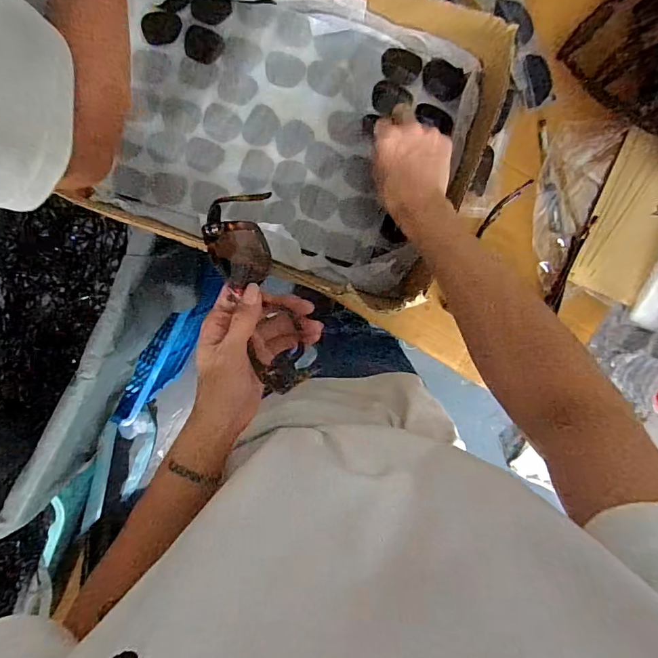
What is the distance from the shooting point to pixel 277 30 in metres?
0.505

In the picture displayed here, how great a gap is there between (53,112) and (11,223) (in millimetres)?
707

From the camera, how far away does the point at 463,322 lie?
0.415 m

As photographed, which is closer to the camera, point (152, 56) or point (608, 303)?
point (152, 56)

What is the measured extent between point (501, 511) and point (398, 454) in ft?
0.293

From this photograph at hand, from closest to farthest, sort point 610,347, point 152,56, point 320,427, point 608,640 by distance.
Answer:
point 608,640
point 320,427
point 152,56
point 610,347

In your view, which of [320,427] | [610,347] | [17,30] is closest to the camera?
[17,30]

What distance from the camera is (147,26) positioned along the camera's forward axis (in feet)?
1.628

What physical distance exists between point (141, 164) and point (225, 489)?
40.8cm

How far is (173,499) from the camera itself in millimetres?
370

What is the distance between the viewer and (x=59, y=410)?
2.192 ft

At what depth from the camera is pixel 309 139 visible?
0.532 meters

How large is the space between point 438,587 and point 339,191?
17.15 inches

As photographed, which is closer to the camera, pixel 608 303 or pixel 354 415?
pixel 354 415

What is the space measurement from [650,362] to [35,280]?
3.568ft

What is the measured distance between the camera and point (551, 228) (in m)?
0.588

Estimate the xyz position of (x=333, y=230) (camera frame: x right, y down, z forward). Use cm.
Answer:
(0.3, -13.0, 55.4)

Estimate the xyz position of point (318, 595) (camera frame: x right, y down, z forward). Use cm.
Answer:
(-0.8, 15.0, 25.5)

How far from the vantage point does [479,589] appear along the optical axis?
9.63 inches

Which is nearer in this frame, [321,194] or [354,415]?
[354,415]

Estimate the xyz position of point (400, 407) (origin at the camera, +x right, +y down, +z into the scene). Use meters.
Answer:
(0.073, 0.081, 0.469)

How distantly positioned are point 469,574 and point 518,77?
21.97 inches

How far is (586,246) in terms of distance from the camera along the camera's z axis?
1.926 ft
